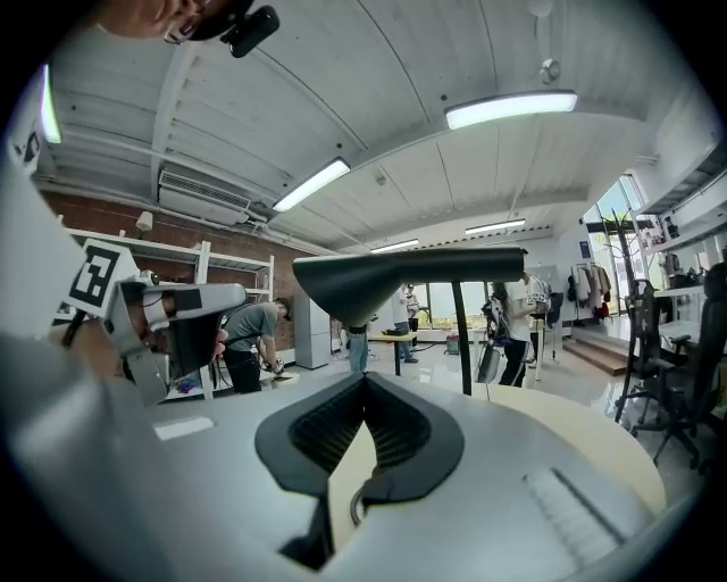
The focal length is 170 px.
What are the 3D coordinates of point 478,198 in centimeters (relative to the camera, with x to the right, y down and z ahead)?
(179.6, -144.3, 223.3)

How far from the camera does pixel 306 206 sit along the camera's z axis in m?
2.456

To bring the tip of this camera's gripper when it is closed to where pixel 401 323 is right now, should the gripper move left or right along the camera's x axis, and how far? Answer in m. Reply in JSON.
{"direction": "right", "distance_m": 0.677}

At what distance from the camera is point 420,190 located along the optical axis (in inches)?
85.98

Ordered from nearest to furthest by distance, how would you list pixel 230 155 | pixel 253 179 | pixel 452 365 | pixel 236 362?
pixel 236 362 → pixel 230 155 → pixel 253 179 → pixel 452 365

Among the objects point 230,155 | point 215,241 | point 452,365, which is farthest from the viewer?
point 452,365

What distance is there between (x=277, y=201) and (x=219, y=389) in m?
2.333

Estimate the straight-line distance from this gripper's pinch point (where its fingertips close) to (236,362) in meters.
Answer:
1.337

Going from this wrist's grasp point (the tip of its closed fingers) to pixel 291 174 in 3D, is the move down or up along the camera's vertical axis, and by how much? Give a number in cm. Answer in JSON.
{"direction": "up", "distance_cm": 144.9}

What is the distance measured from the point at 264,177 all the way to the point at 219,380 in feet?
8.359

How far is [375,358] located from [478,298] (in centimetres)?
300.1

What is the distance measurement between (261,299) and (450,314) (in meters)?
4.338

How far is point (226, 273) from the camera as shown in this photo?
7.218 ft

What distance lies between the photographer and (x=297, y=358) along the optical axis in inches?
116.37

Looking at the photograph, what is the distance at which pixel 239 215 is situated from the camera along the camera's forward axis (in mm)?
1980

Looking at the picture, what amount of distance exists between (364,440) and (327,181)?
1930 millimetres

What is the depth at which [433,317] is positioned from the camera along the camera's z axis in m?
4.533

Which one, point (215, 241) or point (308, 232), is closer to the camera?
point (215, 241)

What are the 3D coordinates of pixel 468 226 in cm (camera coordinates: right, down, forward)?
(219.5, -133.3, 320.2)

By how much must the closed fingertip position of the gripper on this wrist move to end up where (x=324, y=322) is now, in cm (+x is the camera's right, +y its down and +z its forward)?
(-75.1, 55.5, 298.2)

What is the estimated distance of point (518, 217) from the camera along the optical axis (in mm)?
2505

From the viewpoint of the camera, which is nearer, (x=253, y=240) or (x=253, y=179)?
(x=253, y=179)

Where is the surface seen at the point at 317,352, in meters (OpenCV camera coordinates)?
(-0.840, 1.119, 2.852)

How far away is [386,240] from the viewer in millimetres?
4024

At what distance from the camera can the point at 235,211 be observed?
1898 mm

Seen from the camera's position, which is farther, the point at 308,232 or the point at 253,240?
the point at 308,232

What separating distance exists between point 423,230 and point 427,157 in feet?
5.182
